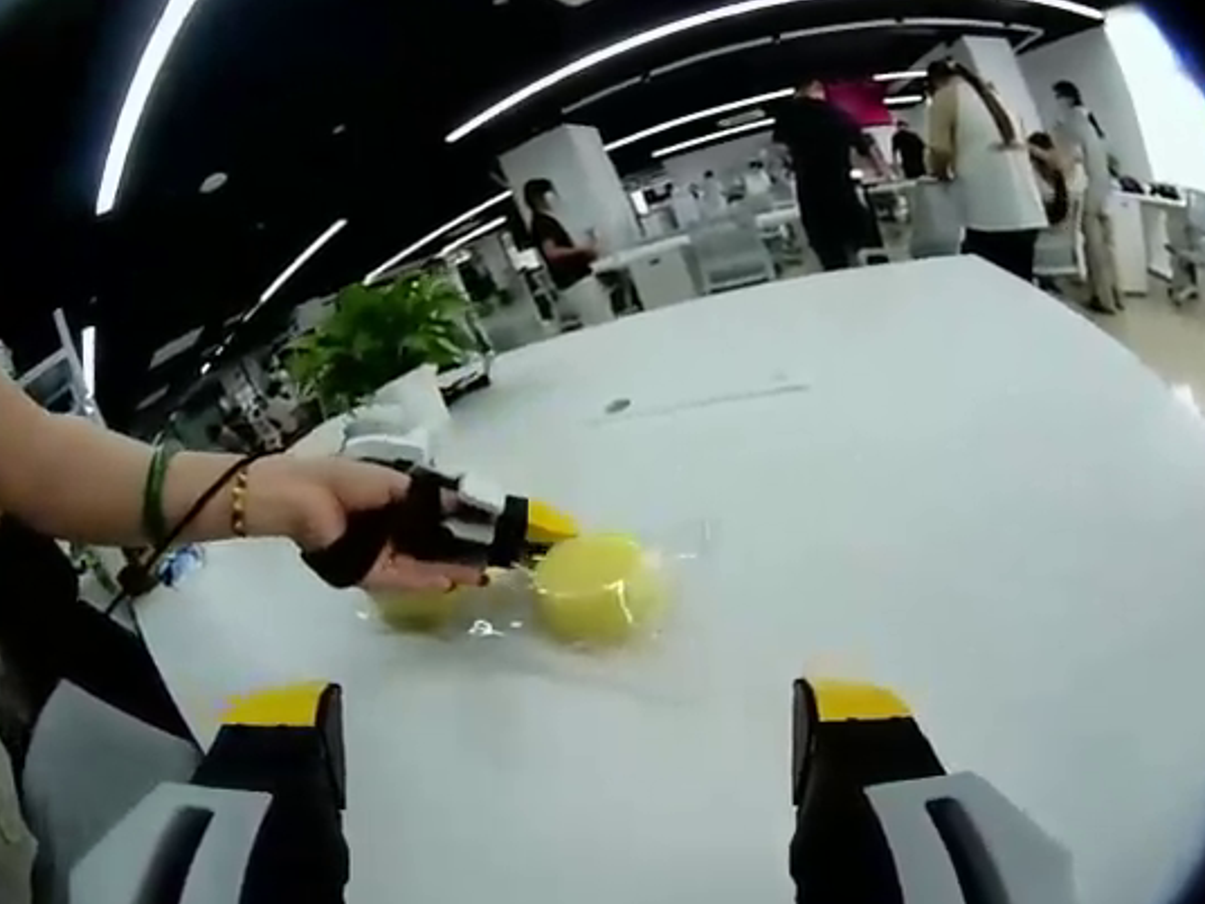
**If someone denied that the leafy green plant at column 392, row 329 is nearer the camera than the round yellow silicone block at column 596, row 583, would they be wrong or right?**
Right.

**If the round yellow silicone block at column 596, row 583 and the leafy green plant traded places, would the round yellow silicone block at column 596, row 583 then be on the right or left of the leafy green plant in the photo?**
Left.

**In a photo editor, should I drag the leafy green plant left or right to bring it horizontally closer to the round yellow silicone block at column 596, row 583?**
Right.

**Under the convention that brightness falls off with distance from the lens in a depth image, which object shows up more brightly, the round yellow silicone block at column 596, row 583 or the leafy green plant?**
The round yellow silicone block.

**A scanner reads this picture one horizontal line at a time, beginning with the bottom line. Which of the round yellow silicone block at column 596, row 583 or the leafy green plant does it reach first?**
The round yellow silicone block.

